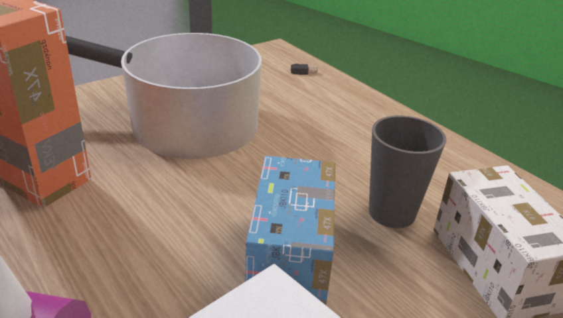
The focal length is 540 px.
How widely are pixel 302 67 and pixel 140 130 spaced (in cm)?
30.8

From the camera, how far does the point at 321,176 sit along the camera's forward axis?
0.500 metres

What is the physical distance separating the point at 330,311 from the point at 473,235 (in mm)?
179

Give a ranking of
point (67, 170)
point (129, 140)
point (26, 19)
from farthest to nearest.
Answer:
point (129, 140)
point (67, 170)
point (26, 19)

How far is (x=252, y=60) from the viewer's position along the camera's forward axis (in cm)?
70.2

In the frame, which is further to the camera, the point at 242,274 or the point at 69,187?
the point at 69,187

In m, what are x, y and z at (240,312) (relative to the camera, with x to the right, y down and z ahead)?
(-0.029, 0.108, 0.377)

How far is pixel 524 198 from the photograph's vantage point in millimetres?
486

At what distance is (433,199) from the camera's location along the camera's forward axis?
60.1 centimetres

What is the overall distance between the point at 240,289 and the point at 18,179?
0.980 feet

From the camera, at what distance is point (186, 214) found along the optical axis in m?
0.558

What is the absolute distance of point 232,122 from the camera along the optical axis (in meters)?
0.637

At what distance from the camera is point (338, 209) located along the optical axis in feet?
1.900

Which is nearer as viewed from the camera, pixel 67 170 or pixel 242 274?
pixel 242 274

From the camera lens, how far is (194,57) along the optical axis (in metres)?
0.746

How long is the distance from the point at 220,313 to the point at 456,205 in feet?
0.840

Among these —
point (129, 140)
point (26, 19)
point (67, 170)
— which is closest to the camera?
point (26, 19)

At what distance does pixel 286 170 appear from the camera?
0.505m

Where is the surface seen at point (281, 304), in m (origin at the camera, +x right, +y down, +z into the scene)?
(0.000, 0.105, 0.385)

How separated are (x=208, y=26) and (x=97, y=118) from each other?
1502 mm

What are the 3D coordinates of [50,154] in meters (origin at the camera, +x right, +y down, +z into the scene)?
(-0.233, -0.004, 0.539)

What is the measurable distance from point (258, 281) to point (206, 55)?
0.425 m

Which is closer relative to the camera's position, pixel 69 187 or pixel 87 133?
pixel 69 187
